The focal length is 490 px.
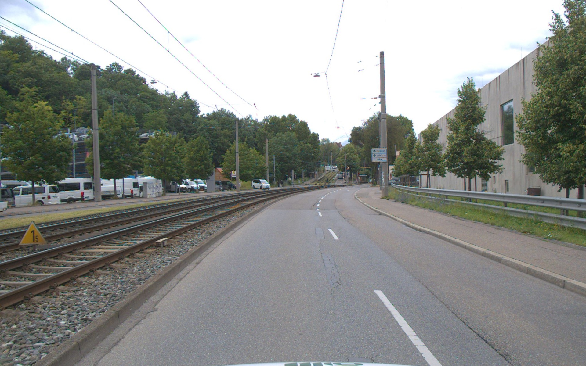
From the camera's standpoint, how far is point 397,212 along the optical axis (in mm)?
23822

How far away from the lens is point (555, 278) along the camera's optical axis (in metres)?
7.90

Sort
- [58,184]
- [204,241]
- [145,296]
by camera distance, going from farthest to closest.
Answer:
[58,184]
[204,241]
[145,296]

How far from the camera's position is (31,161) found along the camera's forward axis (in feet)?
116

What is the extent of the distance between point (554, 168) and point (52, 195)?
1558 inches

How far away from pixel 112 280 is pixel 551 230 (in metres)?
11.3

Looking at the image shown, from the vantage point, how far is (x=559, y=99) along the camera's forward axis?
14.5 meters

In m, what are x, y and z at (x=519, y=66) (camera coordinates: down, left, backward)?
(-5.99, -12.30, -27.28)

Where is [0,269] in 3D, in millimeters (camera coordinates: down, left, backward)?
(1443, 5039, -8352)

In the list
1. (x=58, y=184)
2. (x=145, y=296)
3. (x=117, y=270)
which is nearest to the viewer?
(x=145, y=296)

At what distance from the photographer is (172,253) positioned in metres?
9.92

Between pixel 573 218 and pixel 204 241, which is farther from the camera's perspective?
pixel 573 218

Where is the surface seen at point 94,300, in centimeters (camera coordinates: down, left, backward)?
(139, 246, -597)

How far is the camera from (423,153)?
36.5m

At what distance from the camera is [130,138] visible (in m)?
50.3

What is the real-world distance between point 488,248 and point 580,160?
542cm

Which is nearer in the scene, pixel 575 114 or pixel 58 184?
pixel 575 114

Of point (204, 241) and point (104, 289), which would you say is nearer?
point (104, 289)

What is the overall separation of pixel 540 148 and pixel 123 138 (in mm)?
41422

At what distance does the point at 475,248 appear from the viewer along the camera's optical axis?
1130 cm

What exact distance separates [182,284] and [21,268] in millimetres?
3713

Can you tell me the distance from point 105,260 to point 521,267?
7.63 meters

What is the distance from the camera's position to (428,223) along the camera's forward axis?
17420 mm
